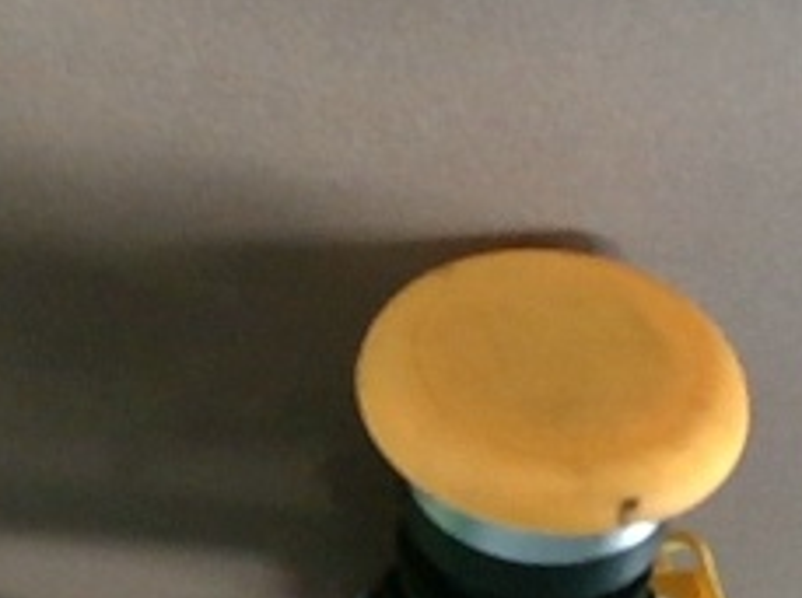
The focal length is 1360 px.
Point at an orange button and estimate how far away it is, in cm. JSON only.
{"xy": [548, 389], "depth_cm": 12.7}
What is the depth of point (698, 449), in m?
0.126
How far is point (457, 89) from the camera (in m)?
0.130
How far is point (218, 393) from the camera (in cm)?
14.6
